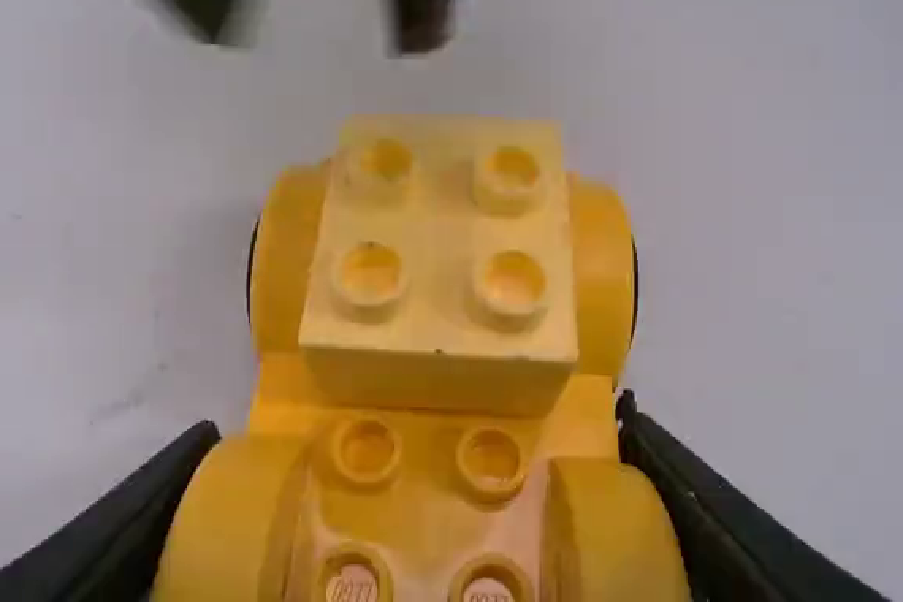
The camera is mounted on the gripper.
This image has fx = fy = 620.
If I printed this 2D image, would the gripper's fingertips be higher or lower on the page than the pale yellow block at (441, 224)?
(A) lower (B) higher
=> (A)
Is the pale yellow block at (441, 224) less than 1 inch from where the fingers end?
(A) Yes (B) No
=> (B)
